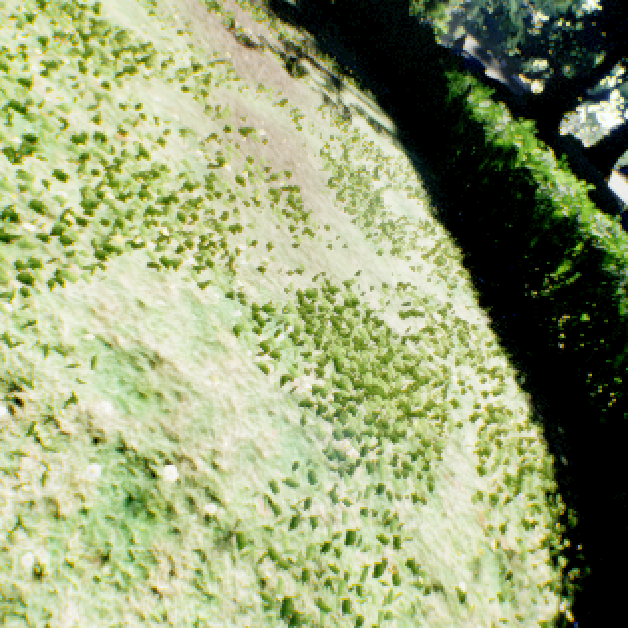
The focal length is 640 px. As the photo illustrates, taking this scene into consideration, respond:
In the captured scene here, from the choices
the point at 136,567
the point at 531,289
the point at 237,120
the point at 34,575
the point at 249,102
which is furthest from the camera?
the point at 531,289

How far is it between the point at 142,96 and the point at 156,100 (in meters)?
0.18

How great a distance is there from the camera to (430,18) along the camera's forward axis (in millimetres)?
71035

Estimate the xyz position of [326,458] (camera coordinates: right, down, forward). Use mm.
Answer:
(116, 1127, 4985)

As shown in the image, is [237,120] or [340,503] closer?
[340,503]

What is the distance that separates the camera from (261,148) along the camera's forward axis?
8.77 metres

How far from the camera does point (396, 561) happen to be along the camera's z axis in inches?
196

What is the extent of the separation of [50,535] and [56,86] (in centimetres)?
439

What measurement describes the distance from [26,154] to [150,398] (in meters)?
2.19

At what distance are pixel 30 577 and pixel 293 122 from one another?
8953 millimetres

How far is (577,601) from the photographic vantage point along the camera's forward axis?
6.72 metres

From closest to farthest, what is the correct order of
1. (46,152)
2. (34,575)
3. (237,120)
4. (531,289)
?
(34,575), (46,152), (237,120), (531,289)

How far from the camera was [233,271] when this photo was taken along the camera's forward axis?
5699 millimetres

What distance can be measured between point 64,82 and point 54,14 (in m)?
1.74

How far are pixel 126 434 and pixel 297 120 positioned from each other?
8143 mm

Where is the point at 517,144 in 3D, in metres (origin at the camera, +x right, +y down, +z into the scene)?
(4.72, -3.91, 14.31)

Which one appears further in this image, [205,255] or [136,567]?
[205,255]

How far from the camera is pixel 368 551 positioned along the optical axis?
15.5 ft

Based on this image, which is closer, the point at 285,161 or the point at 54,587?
the point at 54,587

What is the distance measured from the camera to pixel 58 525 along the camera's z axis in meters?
3.54

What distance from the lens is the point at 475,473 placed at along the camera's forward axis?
21.3 feet

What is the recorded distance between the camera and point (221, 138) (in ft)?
26.3

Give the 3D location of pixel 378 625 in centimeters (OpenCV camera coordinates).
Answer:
(47, 222, 452)
